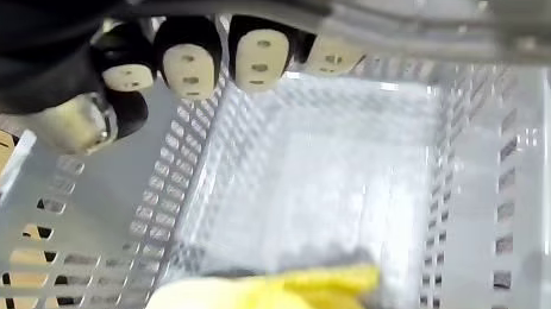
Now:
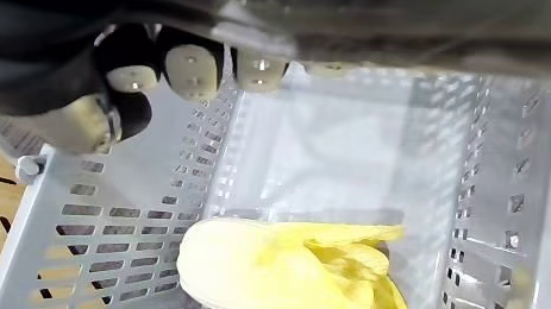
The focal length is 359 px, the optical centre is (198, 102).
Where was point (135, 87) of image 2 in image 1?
on the gripper
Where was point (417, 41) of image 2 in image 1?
on the gripper
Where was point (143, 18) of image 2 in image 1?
on the gripper
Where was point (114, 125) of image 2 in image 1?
on the gripper
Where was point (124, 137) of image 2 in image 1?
on the gripper
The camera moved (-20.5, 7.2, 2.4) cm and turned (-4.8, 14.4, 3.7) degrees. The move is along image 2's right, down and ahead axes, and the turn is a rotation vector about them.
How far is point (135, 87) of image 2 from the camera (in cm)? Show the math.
Match in image 1: it moves with the camera, so can't triangulate
Depth by eye ≈ 9.8 cm
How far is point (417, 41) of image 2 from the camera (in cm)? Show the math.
Match in image 1: it moves with the camera, so can't triangulate
Depth by eye ≈ 5.8 cm
